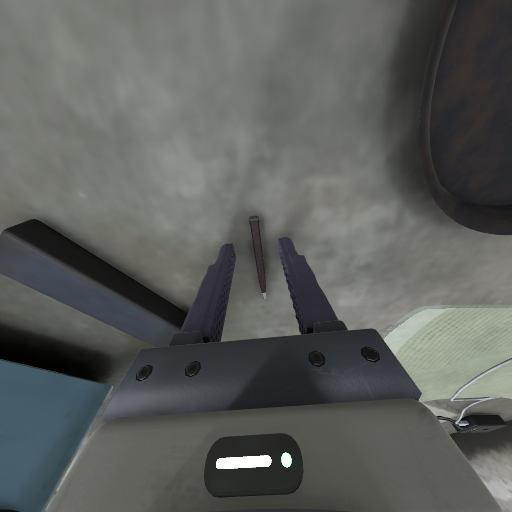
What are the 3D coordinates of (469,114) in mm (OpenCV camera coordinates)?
(147, -97, 124)

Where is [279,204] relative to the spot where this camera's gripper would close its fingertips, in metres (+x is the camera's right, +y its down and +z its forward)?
(0.020, -0.039, -0.009)

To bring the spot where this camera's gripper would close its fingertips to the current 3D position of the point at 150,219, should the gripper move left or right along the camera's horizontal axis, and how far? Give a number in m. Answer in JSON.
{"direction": "left", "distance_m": 0.097}

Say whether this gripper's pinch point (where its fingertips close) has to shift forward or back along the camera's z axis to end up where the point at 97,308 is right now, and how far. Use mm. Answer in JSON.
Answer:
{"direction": "forward", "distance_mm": 21}

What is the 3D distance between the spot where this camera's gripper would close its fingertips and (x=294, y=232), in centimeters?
4.1

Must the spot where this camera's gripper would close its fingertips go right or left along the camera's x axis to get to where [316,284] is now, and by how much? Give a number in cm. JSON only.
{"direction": "right", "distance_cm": 3.2}

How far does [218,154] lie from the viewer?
0.14m

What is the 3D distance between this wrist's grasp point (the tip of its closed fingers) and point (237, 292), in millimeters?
75

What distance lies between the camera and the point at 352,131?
0.13m

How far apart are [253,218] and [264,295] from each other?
0.10 metres

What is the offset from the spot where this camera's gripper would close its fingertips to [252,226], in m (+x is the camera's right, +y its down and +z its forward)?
(-0.004, -0.020, -0.007)

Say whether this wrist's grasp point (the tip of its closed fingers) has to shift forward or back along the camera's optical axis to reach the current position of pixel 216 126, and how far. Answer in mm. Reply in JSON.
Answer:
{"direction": "back", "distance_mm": 40}

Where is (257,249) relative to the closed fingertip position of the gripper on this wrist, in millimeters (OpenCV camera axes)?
(1, 0, 7)

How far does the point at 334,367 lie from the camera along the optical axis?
0.05 meters

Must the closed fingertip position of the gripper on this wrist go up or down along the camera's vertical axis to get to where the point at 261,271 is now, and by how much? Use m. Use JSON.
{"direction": "down", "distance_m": 0.023}

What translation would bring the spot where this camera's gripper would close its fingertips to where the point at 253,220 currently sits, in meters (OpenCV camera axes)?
(-0.003, -0.024, -0.011)

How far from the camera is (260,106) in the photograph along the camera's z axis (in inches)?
4.81

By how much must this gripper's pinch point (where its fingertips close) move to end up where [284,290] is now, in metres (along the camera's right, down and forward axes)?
(0.034, 0.048, 0.049)
